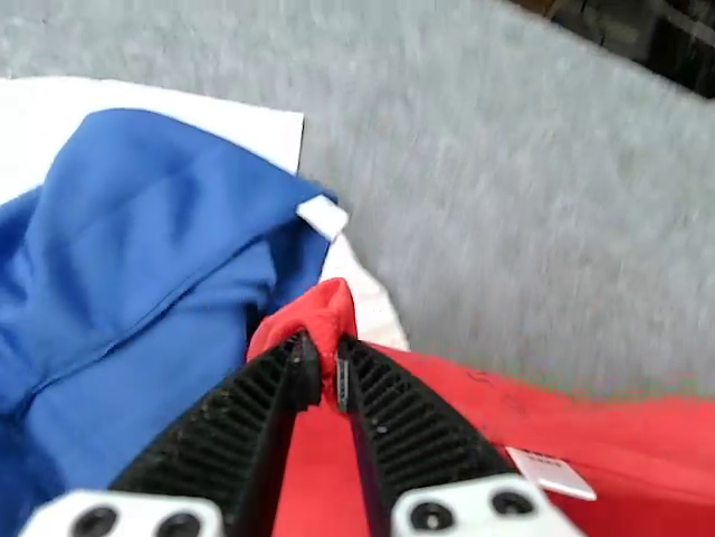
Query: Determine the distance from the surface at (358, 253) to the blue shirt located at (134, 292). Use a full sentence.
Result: Going straight from the surface at (358, 253) to the blue shirt located at (134, 292) covers 111 millimeters.
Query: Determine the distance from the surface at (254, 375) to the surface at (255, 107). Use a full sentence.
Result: Going straight from the surface at (254, 375) to the surface at (255, 107) covers 197 millimeters.
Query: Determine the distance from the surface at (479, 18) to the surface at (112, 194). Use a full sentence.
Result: Going straight from the surface at (479, 18) to the surface at (112, 194) covers 238 millimeters.
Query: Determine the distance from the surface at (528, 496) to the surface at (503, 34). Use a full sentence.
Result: Going straight from the surface at (528, 496) to the surface at (503, 34) covers 298 millimeters.
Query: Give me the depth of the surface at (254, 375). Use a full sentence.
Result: The camera sees the surface at (254, 375) at a depth of 114 millimeters.
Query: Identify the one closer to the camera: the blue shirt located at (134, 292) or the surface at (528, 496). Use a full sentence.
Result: Of the blue shirt located at (134, 292) and the surface at (528, 496), the lower depth value goes to the surface at (528, 496).
